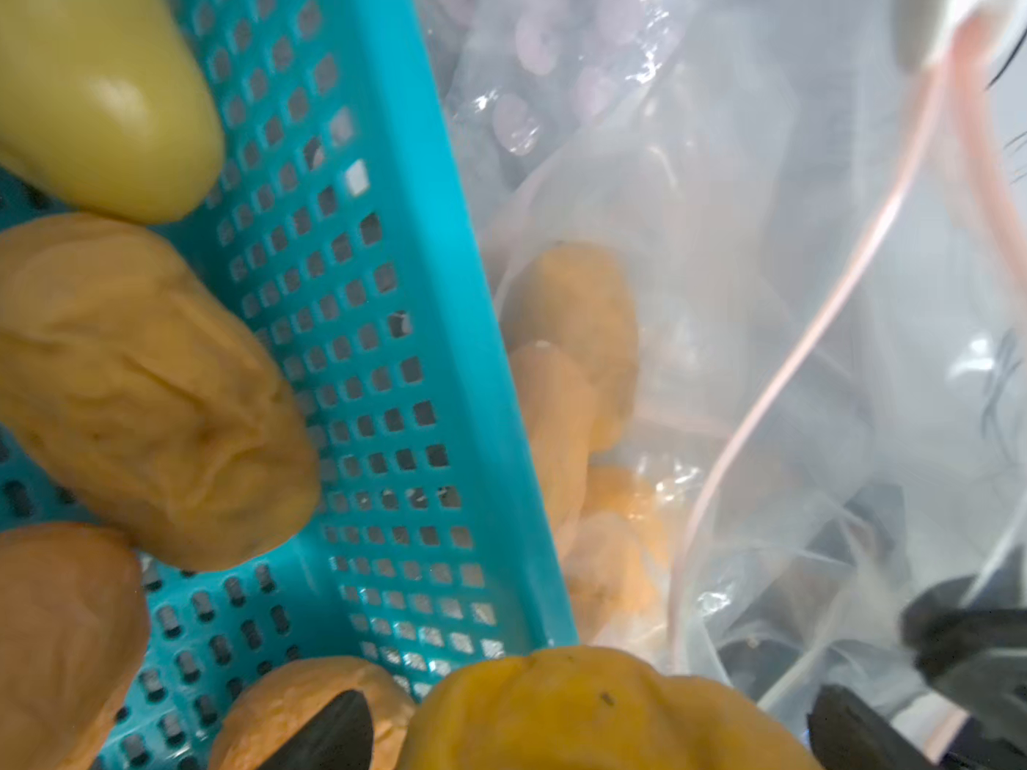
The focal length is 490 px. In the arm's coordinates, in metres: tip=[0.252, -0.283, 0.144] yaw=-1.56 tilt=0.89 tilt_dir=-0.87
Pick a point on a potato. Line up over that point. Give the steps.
Potato: pixel (125, 376)
Where the gripper would land: (587, 716)
Gap right in the picture ~ -0.066 m
Gap up in the picture ~ 0.064 m
Picture right, in the arm's axes = (cos(yaw), sin(yaw)) = (cos(-1.56), sin(-1.56)) = (0.011, -1.000)
Picture up, in the arm's axes = (-sin(yaw), cos(yaw)) = (1.000, 0.011)
Move = gap right * picture right + gap up * picture up = -0.066 * (0.011, -1.000) + 0.064 * (1.000, 0.011) = (0.063, 0.067) m
Goal = tip + move = (0.252, -0.283) + (0.063, 0.067) = (0.315, -0.216) m
Length of the move = sqrt(0.063**2 + 0.067**2) = 0.092 m
Already lined up (within 0.02 m)? 0.092 >= 0.02, so no
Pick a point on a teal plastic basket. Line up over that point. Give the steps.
Teal plastic basket: pixel (330, 242)
Where the gripper would land: (587, 716)
Gap right in the picture ~ -0.029 m
Gap up in the picture ~ 0.098 m
Picture right, in the arm's axes = (cos(yaw), sin(yaw)) = (cos(-1.56), sin(-1.56)) = (0.011, -1.000)
Picture up, in the arm's axes = (-sin(yaw), cos(yaw)) = (1.000, 0.011)
Move = gap right * picture right + gap up * picture up = -0.029 * (0.011, -1.000) + 0.098 * (1.000, 0.011) = (0.098, 0.030) m
Goal = tip + move = (0.252, -0.283) + (0.098, 0.030) = (0.350, -0.253) m
Length of the move = sqrt(0.098**2 + 0.030**2) = 0.102 m
Already lined up (within 0.02 m)? 0.102 >= 0.02, so no
